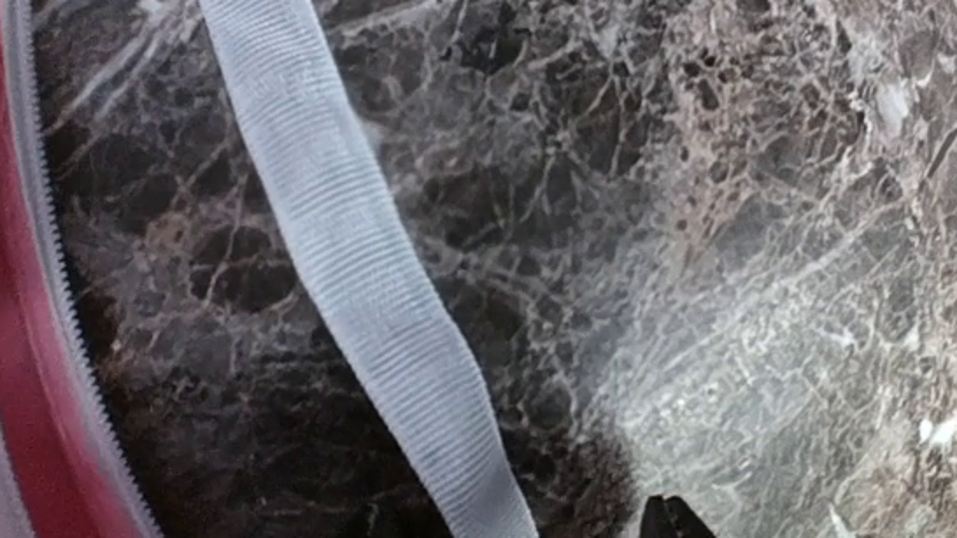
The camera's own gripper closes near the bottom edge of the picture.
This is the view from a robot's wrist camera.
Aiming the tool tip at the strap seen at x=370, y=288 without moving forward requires 2.5 centimetres to the left and 3.6 centimetres up.
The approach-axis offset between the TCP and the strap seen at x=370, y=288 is 2.0 centimetres.
